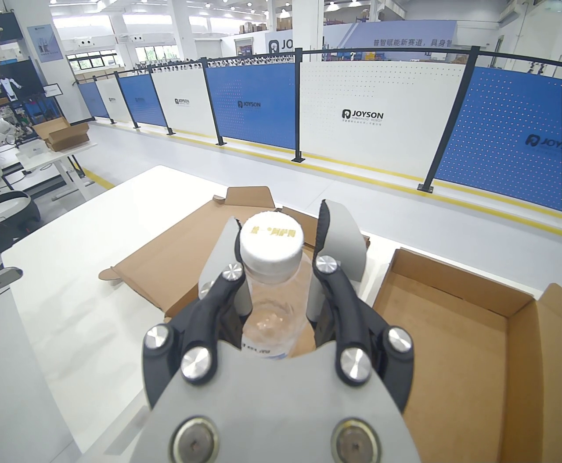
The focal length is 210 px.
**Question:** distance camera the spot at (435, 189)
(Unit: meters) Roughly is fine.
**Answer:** 2.0

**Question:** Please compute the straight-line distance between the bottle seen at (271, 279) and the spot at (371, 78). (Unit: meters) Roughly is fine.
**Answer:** 2.1

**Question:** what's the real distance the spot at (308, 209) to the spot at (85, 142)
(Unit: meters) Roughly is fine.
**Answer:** 2.2

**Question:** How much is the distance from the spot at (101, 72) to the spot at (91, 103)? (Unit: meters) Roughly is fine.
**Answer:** 0.8

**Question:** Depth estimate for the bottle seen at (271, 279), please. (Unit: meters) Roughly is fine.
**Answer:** 0.1

